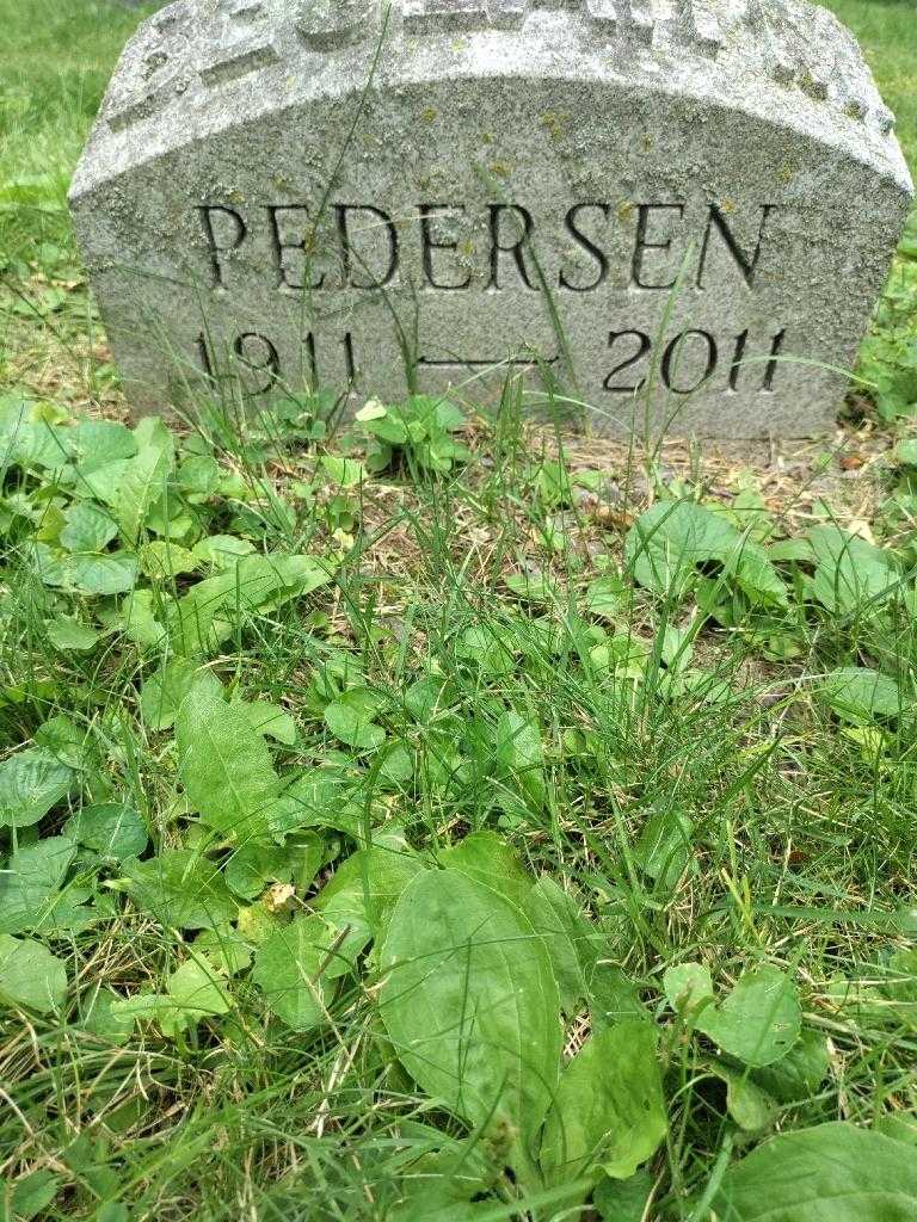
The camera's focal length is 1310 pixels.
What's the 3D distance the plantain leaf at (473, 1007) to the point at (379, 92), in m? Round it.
0.42
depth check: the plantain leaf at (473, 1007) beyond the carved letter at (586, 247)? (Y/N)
N.
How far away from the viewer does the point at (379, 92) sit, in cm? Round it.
61
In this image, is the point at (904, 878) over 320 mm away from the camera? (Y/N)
Y.
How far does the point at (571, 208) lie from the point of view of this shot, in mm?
650
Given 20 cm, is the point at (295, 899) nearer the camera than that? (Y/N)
N.
